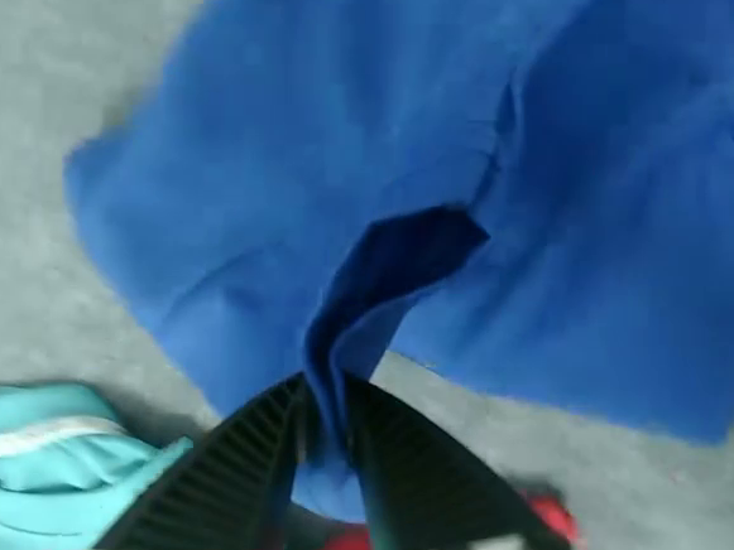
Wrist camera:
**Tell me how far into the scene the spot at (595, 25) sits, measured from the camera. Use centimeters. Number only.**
18.3

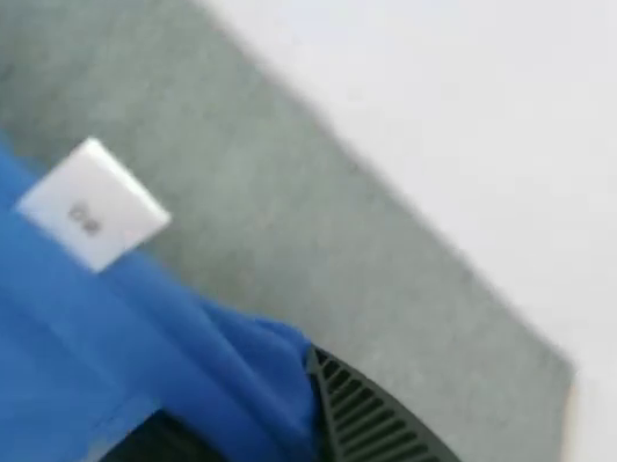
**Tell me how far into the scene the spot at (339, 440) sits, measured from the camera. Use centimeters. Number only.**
9.2

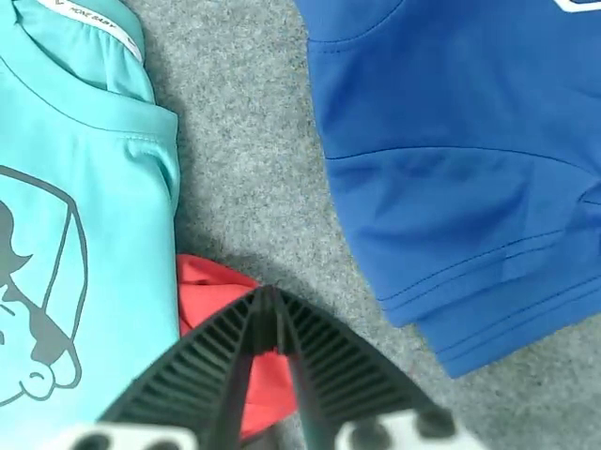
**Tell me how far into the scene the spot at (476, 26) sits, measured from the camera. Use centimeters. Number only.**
21.4

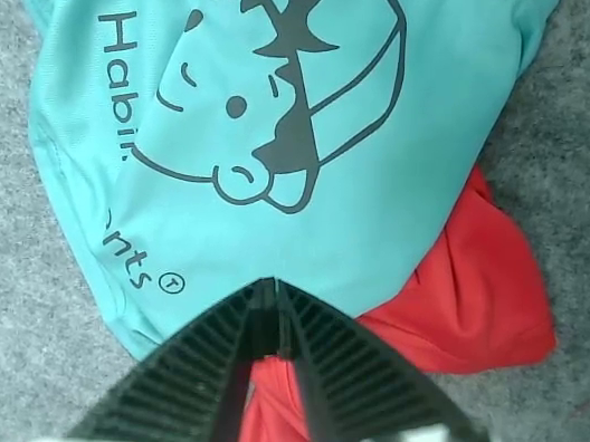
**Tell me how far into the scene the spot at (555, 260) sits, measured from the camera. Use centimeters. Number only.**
24.5

